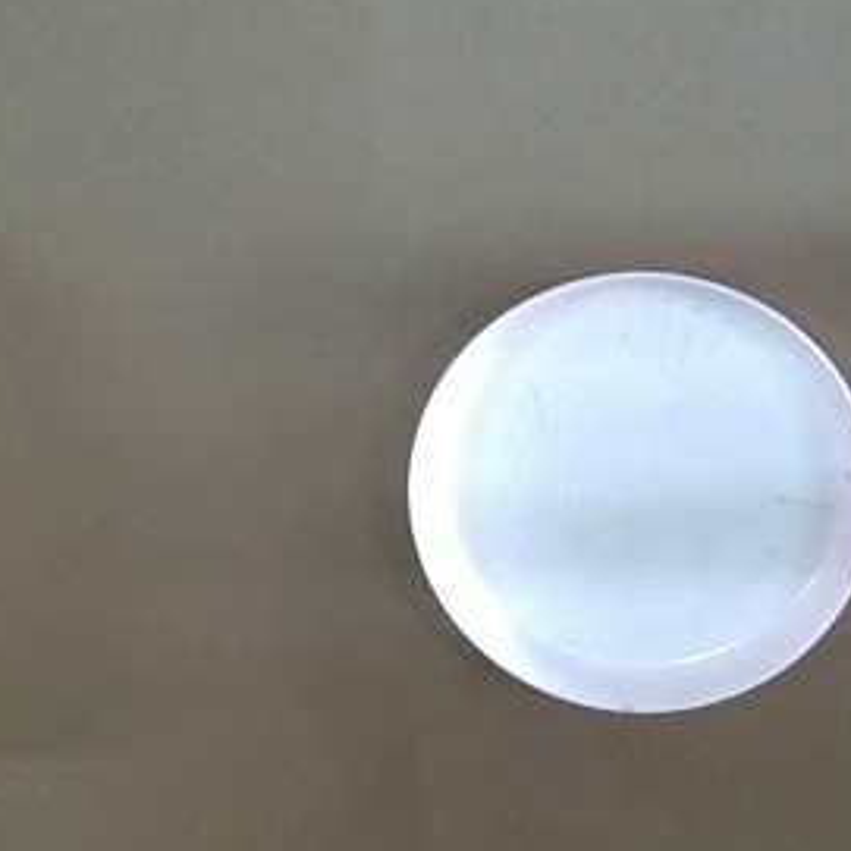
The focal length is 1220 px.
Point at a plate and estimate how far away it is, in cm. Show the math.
Pixel: (642, 472)
Opposite edges: (642, 274), (642, 711)
Span in the image = 711 − 274 = 437 px
True span ≈ 18.2 cm
Distance = focal length × true span ÷ span in the image = 1220 × 18.2 ÷ 437 = 50.8 cm
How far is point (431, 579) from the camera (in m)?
0.506
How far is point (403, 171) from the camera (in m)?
0.468
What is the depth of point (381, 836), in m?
0.579
